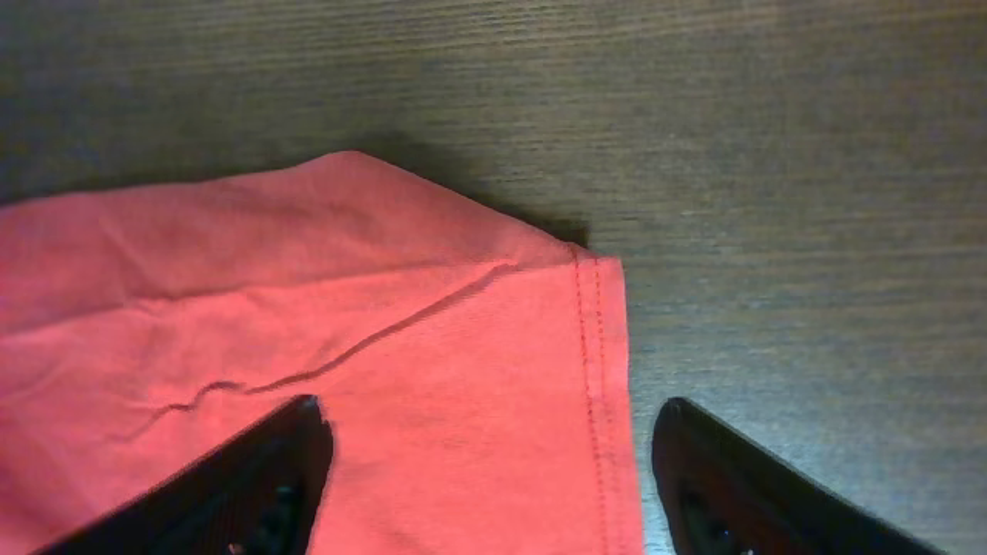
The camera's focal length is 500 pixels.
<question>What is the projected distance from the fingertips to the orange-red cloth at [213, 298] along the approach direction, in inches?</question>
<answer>Around 3.2 in to go.</answer>
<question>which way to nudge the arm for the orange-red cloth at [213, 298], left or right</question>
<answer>Going by the photo, left.</answer>
